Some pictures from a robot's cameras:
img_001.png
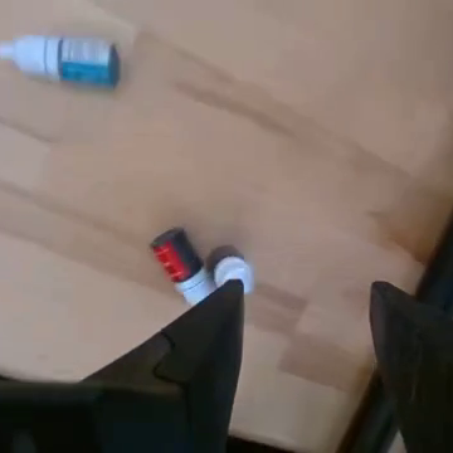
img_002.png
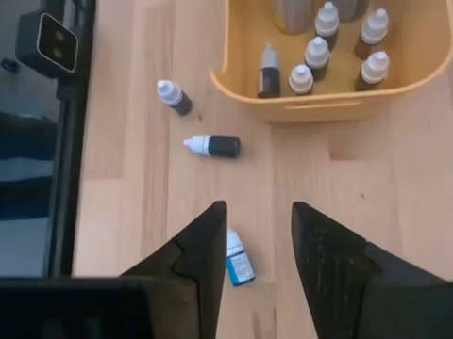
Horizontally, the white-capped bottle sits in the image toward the right.
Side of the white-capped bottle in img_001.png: left.
